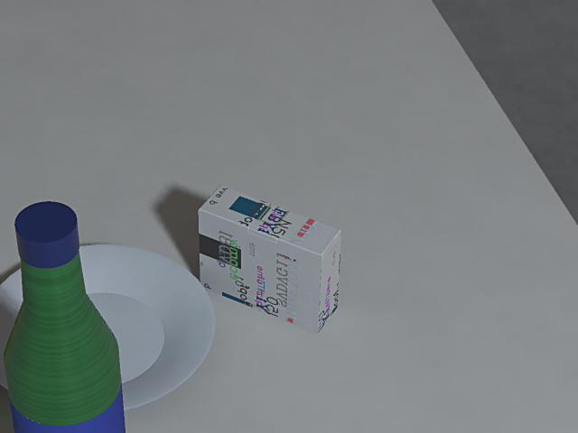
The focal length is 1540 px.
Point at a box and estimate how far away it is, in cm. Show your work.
Pixel: (269, 258)
Opposite edges: (198, 232), (338, 285)
Apparent span = √((338 − 198)² + (285 − 232)²) = 150 px
True span ≈ 9.7 cm
Distance = focal length × true span ÷ apparent span = 1540 × 9.7 ÷ 150 = 99.6 cm
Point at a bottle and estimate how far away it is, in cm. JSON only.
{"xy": [60, 336], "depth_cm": 77.2}
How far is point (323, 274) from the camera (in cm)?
98.0
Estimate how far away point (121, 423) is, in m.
0.835
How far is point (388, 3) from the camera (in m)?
1.300
